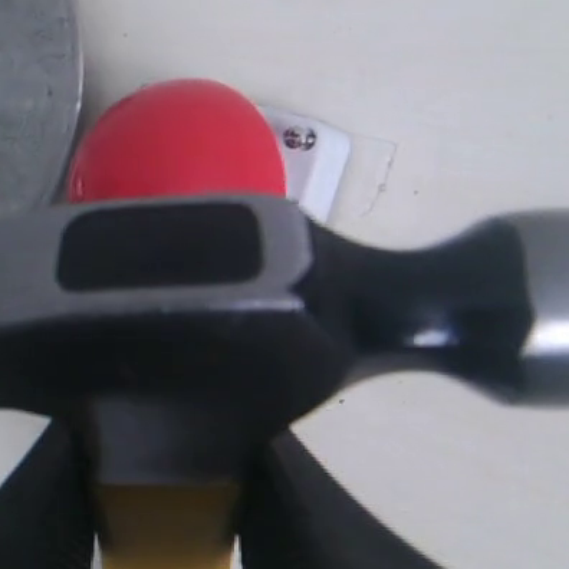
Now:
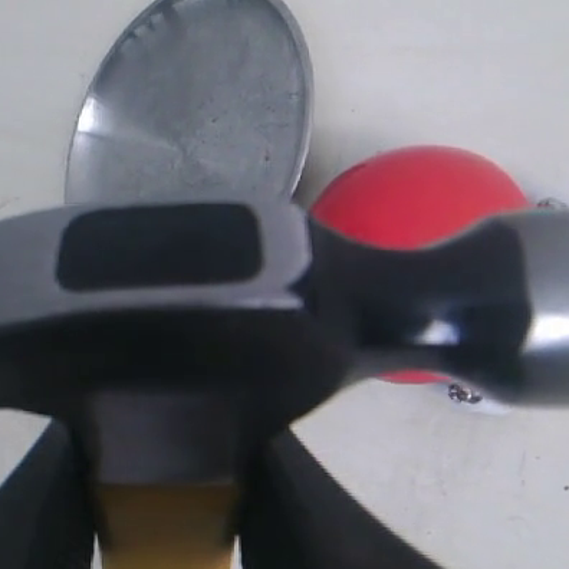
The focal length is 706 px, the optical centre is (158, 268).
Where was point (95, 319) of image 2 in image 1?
moved
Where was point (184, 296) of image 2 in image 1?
moved
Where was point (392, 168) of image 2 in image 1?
[142, 110]
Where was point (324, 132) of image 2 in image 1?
[101, 60]
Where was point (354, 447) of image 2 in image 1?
hidden
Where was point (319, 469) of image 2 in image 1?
on the gripper
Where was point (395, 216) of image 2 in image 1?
[145, 164]
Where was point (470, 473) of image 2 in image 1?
hidden
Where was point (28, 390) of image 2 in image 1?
on the gripper
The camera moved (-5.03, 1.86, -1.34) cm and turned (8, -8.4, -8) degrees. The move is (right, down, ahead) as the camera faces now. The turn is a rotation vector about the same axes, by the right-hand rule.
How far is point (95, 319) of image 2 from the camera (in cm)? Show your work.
In image 1: it moved, so can't triangulate
Estimated depth ≈ 6.8 cm
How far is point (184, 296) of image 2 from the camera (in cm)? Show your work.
In image 1: it moved, so can't triangulate
Estimated depth ≈ 6.7 cm
